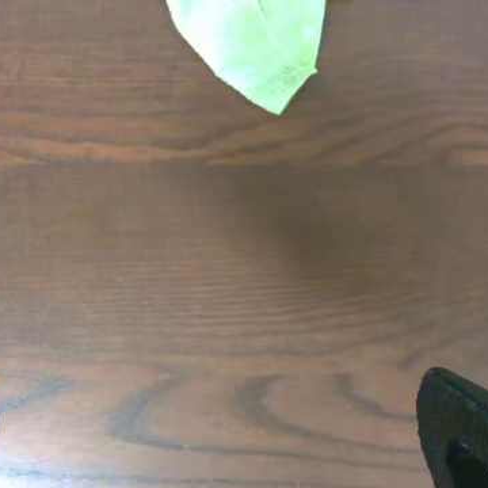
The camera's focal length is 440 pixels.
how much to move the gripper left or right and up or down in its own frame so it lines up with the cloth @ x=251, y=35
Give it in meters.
Right 0.047 meters / up 0.077 meters.
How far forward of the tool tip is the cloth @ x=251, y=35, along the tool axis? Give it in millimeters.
375 millimeters.
